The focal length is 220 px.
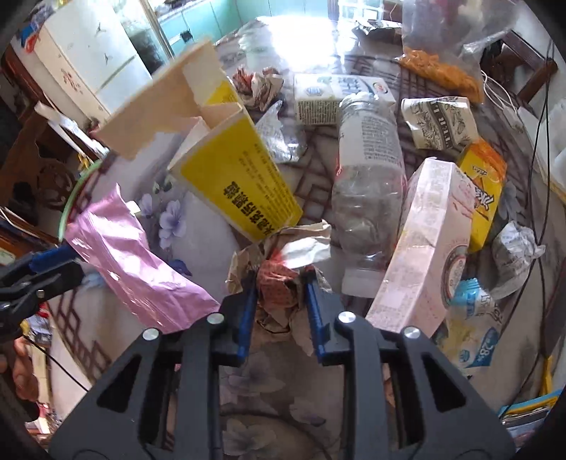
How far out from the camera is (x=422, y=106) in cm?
17.0

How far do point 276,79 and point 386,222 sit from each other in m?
0.20

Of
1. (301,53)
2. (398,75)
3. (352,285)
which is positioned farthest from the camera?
(301,53)

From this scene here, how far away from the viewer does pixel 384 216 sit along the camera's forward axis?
14.6 centimetres

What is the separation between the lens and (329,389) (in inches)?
5.22

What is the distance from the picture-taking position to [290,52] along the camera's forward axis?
1.014 ft

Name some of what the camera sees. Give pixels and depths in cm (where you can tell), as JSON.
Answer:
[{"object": "crumpled paper wad", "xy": [283, 262], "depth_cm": 11.4}, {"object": "flower-patterned table", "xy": [268, 406], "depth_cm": 13.2}, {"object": "torn yellow carton", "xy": [240, 176]}, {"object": "white milk carton", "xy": [318, 99], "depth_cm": 19.2}, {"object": "plastic bag", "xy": [442, 67]}, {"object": "pink foil wrapper", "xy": [138, 262], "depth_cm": 13.8}]

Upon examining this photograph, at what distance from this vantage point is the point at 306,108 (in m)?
0.20

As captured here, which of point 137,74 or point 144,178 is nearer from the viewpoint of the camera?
point 144,178

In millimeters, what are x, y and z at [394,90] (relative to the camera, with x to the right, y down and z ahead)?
(163, -189, 241)

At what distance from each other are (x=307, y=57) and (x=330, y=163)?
24.0 cm

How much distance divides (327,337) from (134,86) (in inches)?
76.60

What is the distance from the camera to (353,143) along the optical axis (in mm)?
146

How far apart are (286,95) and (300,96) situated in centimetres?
7.5

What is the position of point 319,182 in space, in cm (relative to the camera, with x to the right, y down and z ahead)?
(3.5, -3.7, 20.0)

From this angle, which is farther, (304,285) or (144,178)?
(144,178)

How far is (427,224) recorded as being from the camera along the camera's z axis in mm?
106

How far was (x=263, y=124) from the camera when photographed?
0.19 metres
